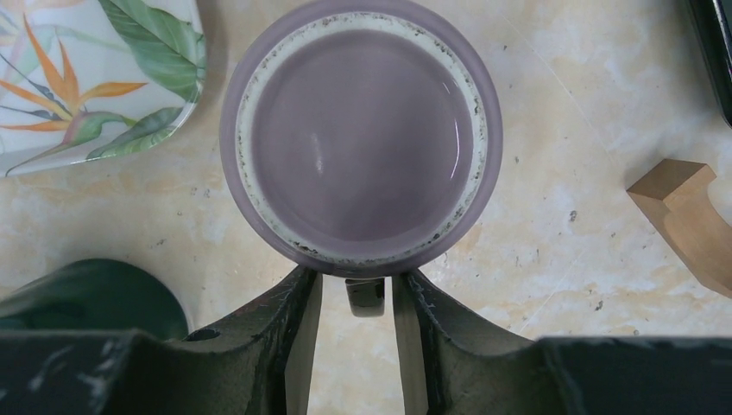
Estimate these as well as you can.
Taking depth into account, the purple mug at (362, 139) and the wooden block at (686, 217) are 17.8 cm apart.
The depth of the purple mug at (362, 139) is 10.2 cm.
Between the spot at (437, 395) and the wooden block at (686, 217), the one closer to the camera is the spot at (437, 395).
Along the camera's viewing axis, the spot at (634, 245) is 20.1 cm out.
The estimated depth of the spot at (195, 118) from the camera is 18.5 cm.
